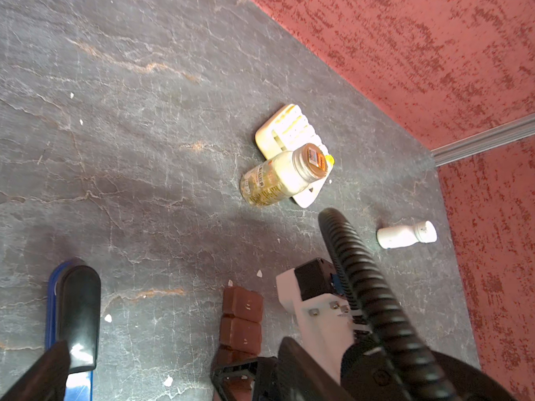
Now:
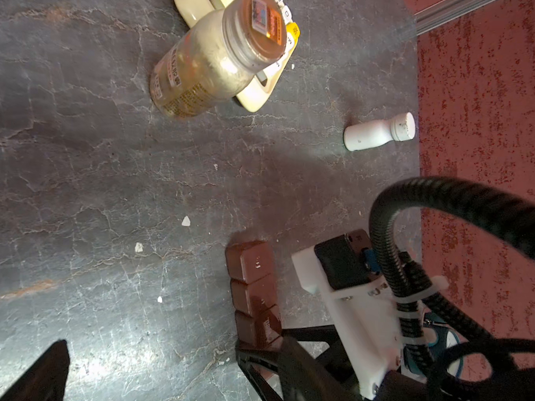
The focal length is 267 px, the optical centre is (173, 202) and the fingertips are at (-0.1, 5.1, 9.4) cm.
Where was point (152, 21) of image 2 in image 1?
[242, 150]
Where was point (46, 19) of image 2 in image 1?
[192, 149]
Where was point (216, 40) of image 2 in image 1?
[287, 166]
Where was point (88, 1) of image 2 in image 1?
[211, 140]
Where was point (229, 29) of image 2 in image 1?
[296, 161]
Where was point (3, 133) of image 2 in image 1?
[169, 202]
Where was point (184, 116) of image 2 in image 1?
[261, 205]
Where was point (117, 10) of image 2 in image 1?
[225, 145]
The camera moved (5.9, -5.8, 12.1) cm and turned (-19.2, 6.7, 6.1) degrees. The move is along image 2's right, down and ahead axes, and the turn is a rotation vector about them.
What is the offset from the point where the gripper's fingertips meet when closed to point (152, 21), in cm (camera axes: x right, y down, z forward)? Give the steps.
Same point in image 1: (242, 150)
Lens distortion: small
With the camera's turn undone = (242, 150) rotated by (19.2, -6.7, -6.1) degrees = (205, 43)
Shift in x = 205 - 152 = 53 px
Pixels from centre = 205 - 173 = 32 px
Depth = (focal length * move right - pixels from centre * move ahead) / shift = (267 * 5.9 - 32 * 12.1) / 53 = (1575.3 - 387.2) / 53 = 1188.1 / 53 = 22.4 cm
Right of the camera ~ -1.8 cm
Down from the camera ~ -14.2 cm
Offset = (right, down, depth) - fingertips = (-1.8, -14.2, 22.4) - (-0.1, 5.1, 9.4) = (-1.7, -19.3, 13.0) cm
Between the fingers? no
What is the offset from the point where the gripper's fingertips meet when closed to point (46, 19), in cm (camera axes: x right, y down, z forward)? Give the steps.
Same point in image 1: (192, 149)
Lens distortion: small
With the camera's turn undone = (192, 149) rotated by (19.2, -6.7, -6.1) degrees = (149, 45)
Shift in x = 149 - 46 = 103 px
Pixels from centre = 149 - 173 = -24 px
Depth = (focal length * move right - pixels from centre * move ahead) / shift = (267 * 5.9 - (-24) * 12.1) / 103 = (1575.3 - (-290.4)) / 103 = 1865.7 / 103 = 18.1 cm
Right of the camera ~ -8.7 cm
Down from the camera ~ -11.6 cm
Offset = (right, down, depth) - fingertips = (-8.7, -11.6, 18.1) - (-0.1, 5.1, 9.4) = (-8.6, -16.7, 8.7) cm
Between the fingers? no
